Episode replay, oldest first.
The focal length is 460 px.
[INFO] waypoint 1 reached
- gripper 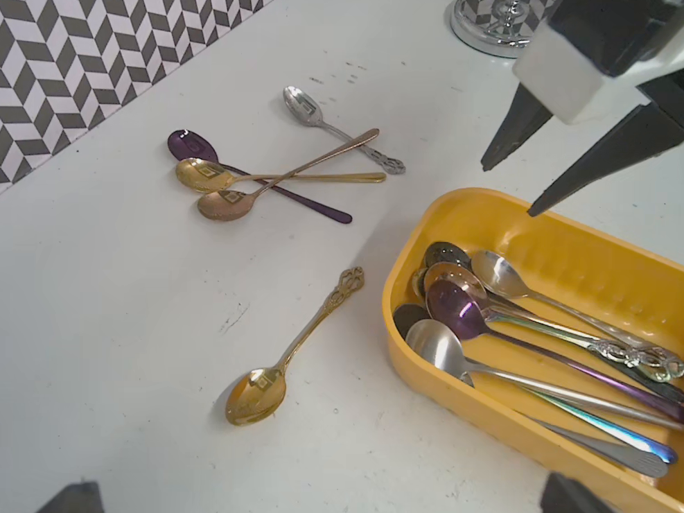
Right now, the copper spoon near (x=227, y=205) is 35.7 cm from the gripper tips.
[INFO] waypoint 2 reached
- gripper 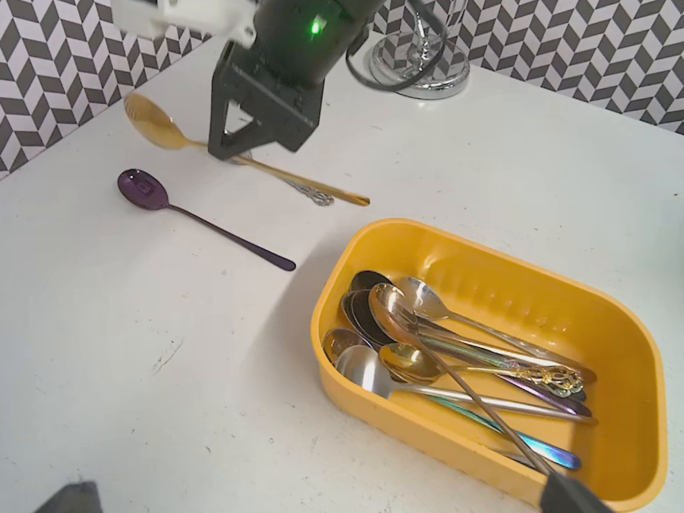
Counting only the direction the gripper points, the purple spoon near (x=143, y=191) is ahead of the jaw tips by 39.1 cm.
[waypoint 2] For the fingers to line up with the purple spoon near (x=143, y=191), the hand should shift 15.1 cm to the left.
